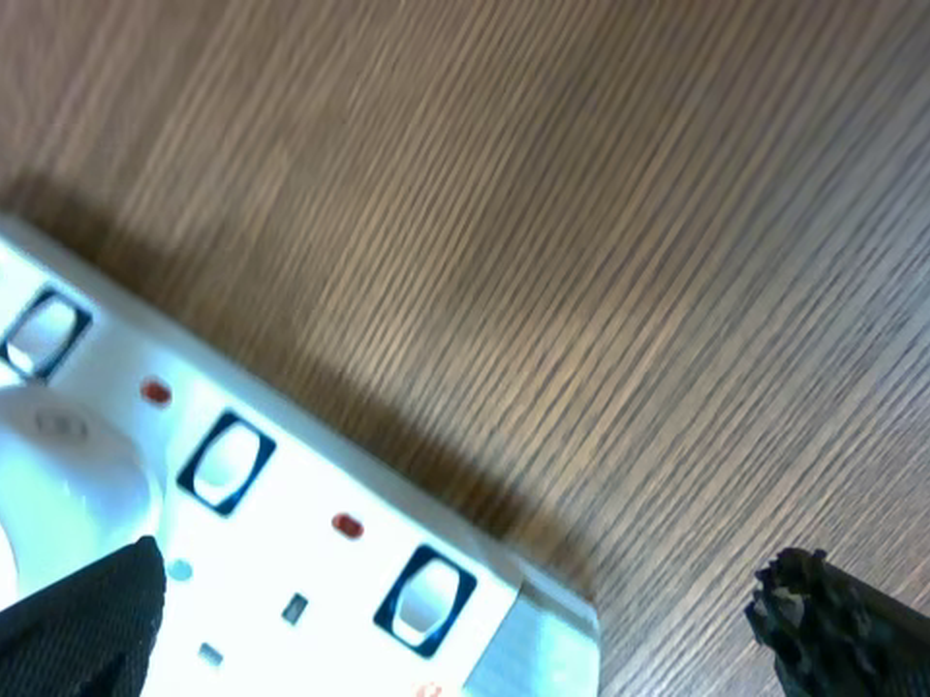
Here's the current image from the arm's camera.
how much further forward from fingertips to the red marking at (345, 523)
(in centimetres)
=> 3.9
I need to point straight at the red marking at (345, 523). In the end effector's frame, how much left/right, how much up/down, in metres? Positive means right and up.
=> -0.027, -0.023
